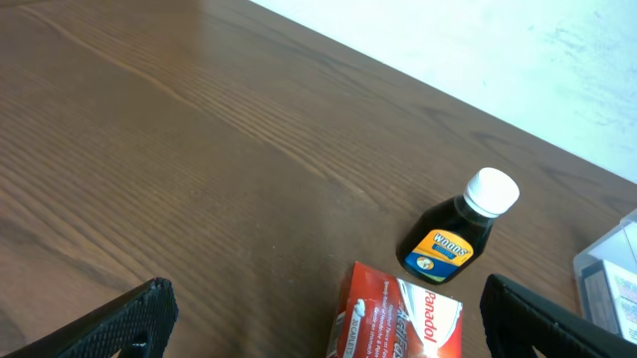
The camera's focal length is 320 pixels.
distance from camera to the surface at (437, 61) = 0.560 m.
the surface at (488, 264) z distance from camera = 0.318 m.
farther from viewpoint the surface at (266, 57) vs the surface at (342, 298) = The surface at (266, 57).
viewer distance to the surface at (357, 206) = 0.325 m.
